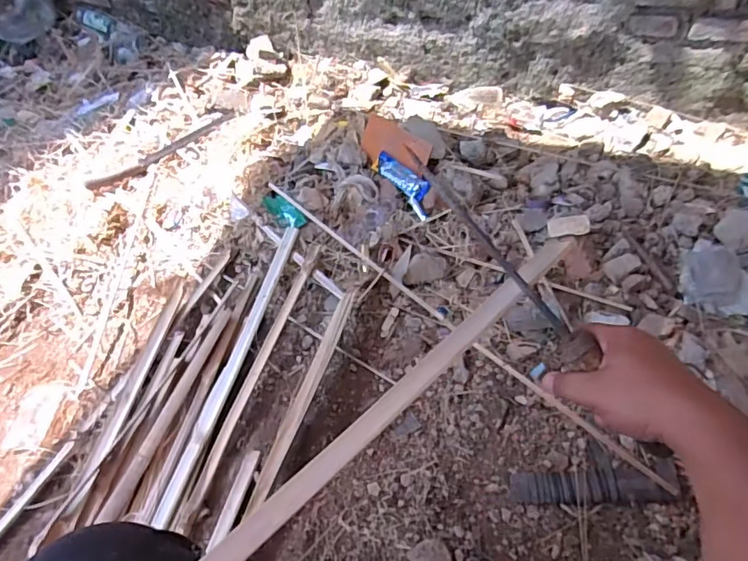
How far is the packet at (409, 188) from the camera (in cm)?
112.7
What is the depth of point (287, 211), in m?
1.120
